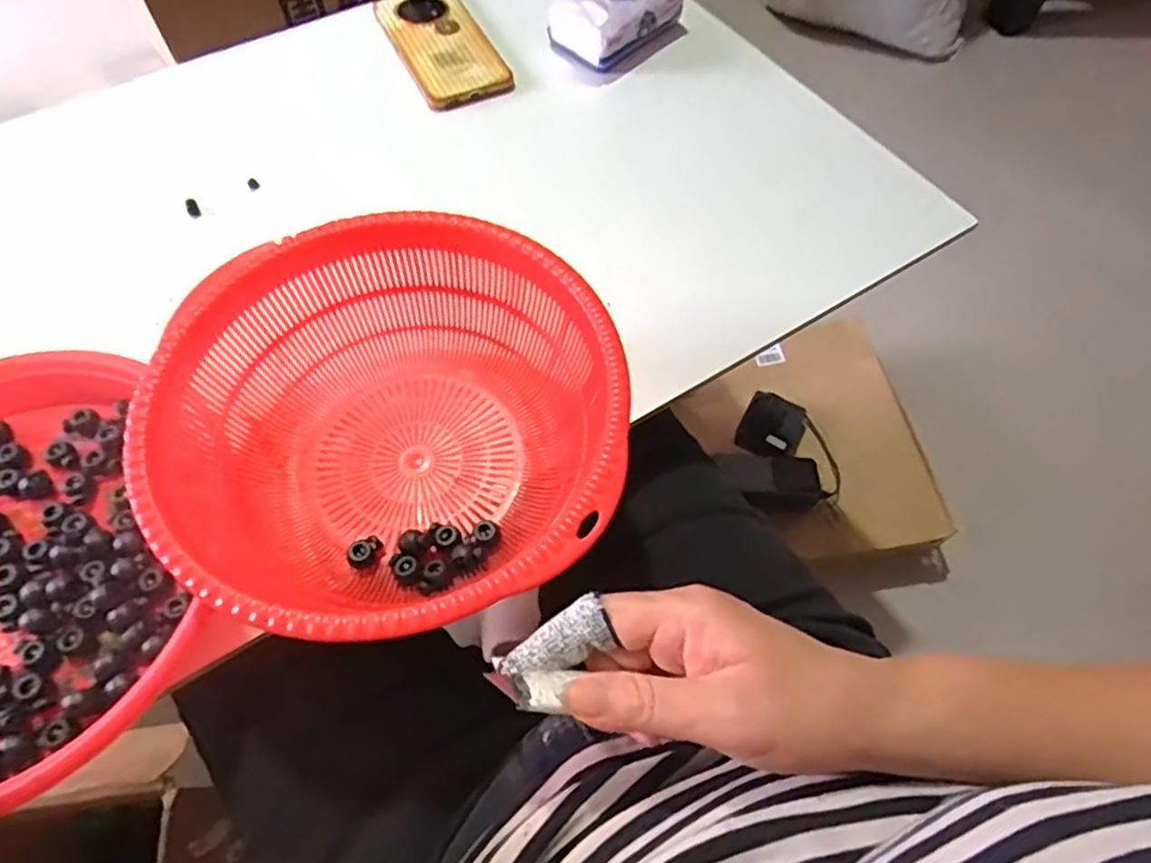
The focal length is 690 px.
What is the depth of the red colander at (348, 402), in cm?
36.9
